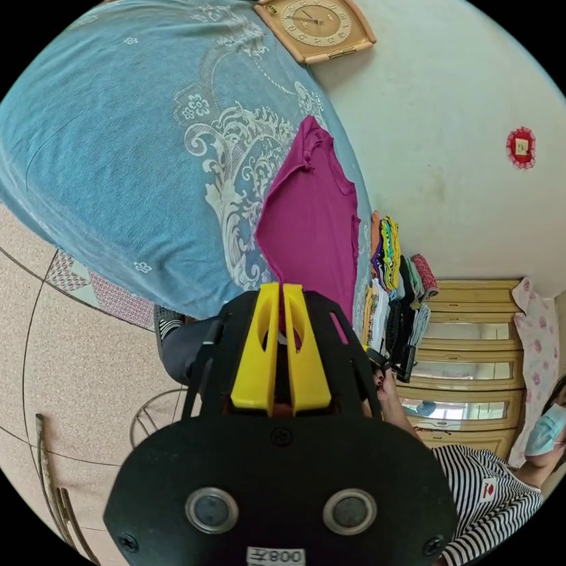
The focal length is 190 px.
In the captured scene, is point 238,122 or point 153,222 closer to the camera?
point 153,222

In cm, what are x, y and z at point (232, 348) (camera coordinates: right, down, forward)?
(-2.2, 2.8, 7.7)

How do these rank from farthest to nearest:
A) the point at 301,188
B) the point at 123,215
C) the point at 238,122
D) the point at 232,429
the point at 301,188 > the point at 238,122 > the point at 123,215 > the point at 232,429

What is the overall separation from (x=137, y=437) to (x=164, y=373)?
39.4cm

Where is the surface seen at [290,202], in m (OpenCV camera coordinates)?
(0.017, -0.195, 0.440)

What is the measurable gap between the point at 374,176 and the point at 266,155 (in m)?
1.173

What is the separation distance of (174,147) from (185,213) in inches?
4.01

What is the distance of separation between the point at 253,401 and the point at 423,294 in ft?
6.713

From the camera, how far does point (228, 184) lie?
0.289m

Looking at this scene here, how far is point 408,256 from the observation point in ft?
5.994

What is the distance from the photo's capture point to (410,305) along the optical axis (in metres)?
1.590

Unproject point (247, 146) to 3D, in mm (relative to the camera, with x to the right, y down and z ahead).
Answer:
(-69, -267, 319)

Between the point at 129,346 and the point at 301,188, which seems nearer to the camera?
the point at 301,188

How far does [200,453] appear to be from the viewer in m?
0.039

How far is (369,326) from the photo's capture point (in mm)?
1096

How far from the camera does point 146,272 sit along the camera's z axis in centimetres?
23.6

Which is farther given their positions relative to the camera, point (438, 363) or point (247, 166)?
point (438, 363)

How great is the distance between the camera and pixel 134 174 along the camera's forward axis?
0.162 m

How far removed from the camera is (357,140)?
0.984 m

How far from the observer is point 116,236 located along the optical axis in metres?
0.174

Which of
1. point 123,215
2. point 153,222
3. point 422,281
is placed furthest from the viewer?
point 422,281

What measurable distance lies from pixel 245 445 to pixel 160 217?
0.244 meters

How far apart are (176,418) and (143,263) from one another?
1.011 m
